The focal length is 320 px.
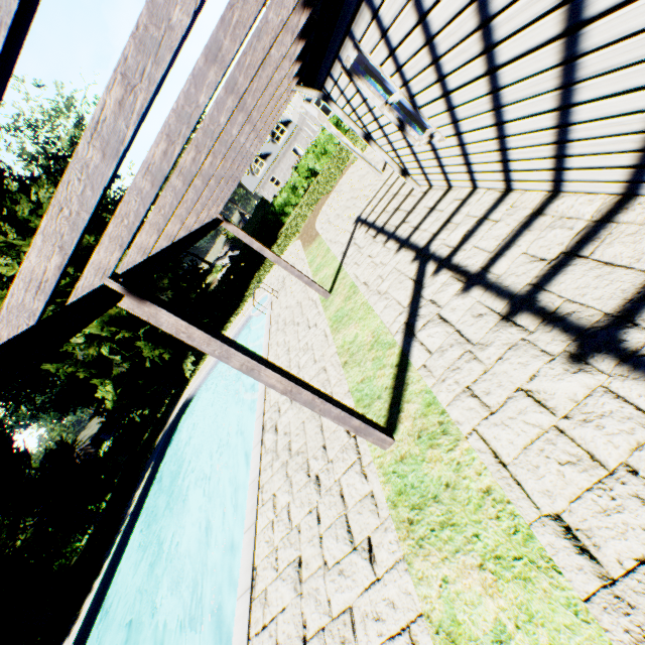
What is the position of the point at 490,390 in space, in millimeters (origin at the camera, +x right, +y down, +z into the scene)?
(1468, 595, 2822)

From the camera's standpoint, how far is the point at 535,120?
275 cm

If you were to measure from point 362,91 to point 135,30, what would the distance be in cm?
425

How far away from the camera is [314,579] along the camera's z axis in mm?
3277

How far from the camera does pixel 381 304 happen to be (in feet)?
17.6

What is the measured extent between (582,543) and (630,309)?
1573 millimetres

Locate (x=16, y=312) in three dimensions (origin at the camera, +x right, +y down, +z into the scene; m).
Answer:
(-1.62, -0.05, 1.71)

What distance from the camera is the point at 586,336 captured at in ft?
7.92

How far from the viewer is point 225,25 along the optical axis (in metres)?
1.95

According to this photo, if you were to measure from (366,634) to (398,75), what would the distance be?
213 inches

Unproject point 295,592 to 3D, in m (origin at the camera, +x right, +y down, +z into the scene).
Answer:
(-0.28, 2.84, 3.40)

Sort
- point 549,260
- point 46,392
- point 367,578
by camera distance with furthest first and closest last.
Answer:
point 46,392
point 549,260
point 367,578

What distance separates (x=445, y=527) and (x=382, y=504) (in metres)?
0.73

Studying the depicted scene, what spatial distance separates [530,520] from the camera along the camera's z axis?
2070 mm

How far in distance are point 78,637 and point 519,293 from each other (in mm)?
14998

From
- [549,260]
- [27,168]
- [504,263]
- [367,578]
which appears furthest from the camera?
[27,168]

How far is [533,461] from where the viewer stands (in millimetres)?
2244

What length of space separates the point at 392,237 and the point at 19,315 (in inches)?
235

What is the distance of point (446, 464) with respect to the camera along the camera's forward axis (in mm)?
2783

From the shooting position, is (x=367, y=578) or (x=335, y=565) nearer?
(x=367, y=578)

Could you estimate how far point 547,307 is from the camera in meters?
2.80

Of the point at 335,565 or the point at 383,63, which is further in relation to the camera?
the point at 383,63

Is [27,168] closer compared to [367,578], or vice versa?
[367,578]
